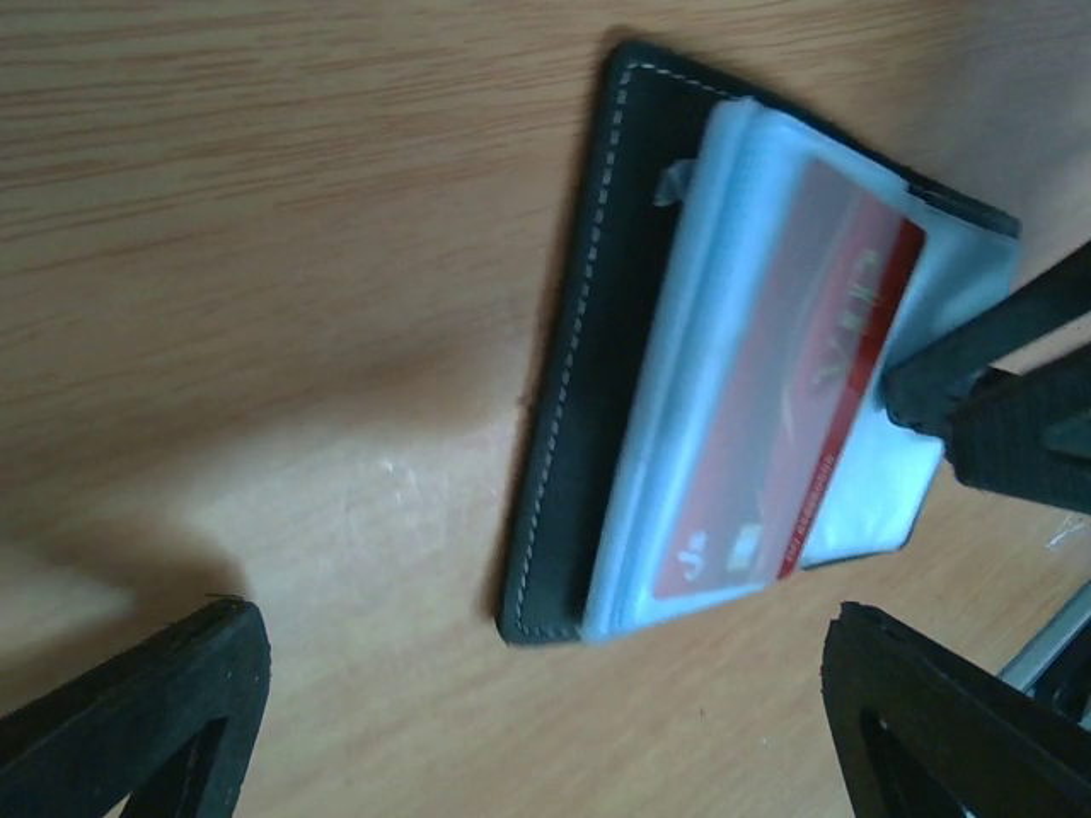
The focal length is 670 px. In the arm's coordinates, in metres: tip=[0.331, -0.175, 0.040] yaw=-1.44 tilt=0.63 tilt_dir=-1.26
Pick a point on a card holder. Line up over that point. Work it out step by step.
Card holder: at (657, 94)
Spot straight below the gripper: (451, 549)
Error right in the picture ≈ 0.036 m
Error up in the picture ≈ 0.075 m
Picture right, in the arm's axes = (cos(yaw), sin(yaw)) = (cos(-1.44), sin(-1.44)) = (0.130, -0.991)
Picture up, in the arm's axes = (-sin(yaw), cos(yaw)) = (0.991, 0.130)
Move = error right × picture right + error up × picture up = 0.036 × (0.130, -0.991) + 0.075 × (0.991, 0.130) = (0.079, -0.026) m
New position = tip + move = (0.331, -0.175) + (0.079, -0.026) = (0.410, -0.201) m
Distance to move = √(0.079² + (-0.026)²) = 0.083 m
Lined up before moving (within 0.02 m)? 0.083 ≥ 0.02, so no
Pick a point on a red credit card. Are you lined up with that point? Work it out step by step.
Red credit card: at (842, 259)
Spot straight below the gripper: (451, 549)
Error right in the picture ≈ 0.076 m
Error up in the picture ≈ 0.048 m
Picture right, in the arm's axes = (cos(yaw), sin(yaw)) = (cos(-1.44), sin(-1.44)) = (0.130, -0.991)
Picture up, in the arm's axes = (-sin(yaw), cos(yaw)) = (0.991, 0.130)
Move = error right × picture right + error up × picture up = 0.076 × (0.130, -0.991) + 0.048 × (0.991, 0.130) = (0.057, -0.069) m
New position = tip + move = (0.331, -0.175) + (0.057, -0.069) = (0.388, -0.244) m
Distance to move = √(0.057² + (-0.069)²) = 0.089 m
Lined up (within 0.02 m)? 0.089 ≥ 0.02, so no
